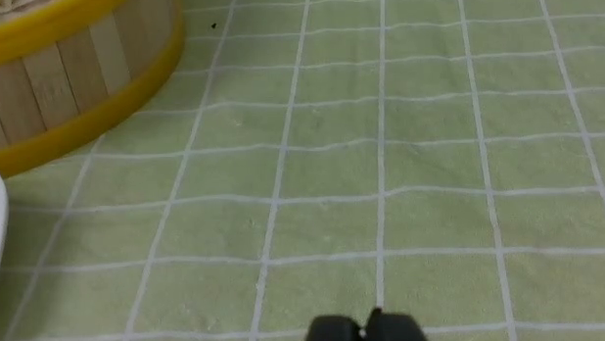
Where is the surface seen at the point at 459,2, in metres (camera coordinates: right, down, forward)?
(0.093, -0.099, 0.520)

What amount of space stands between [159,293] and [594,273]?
16.6 centimetres

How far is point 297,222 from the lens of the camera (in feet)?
1.229

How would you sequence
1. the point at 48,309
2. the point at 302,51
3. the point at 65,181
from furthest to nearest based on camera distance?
the point at 302,51 → the point at 65,181 → the point at 48,309

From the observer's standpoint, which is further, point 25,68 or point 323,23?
point 323,23

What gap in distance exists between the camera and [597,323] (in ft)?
1.021

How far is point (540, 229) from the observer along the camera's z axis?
35.2 centimetres

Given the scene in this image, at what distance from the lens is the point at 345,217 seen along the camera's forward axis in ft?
1.227

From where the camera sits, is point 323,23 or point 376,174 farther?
point 323,23

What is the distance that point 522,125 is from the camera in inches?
16.23

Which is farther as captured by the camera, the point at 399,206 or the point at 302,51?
the point at 302,51

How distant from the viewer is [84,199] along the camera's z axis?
1.337 feet

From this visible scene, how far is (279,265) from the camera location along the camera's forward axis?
35.6cm

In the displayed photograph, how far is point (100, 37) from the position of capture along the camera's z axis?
0.430 meters

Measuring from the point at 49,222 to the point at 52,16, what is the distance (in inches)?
3.71

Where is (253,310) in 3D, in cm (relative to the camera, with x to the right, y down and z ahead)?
(-1.9, 5.3, 33.8)

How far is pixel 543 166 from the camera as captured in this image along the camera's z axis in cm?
38.5

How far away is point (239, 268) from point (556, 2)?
10.52 inches

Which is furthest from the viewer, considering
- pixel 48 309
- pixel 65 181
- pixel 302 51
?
pixel 302 51

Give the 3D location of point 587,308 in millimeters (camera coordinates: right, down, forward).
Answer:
(102, 49, 317)

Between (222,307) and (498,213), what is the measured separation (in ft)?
0.390

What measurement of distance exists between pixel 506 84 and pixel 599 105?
47 millimetres

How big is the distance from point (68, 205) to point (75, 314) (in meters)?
0.072
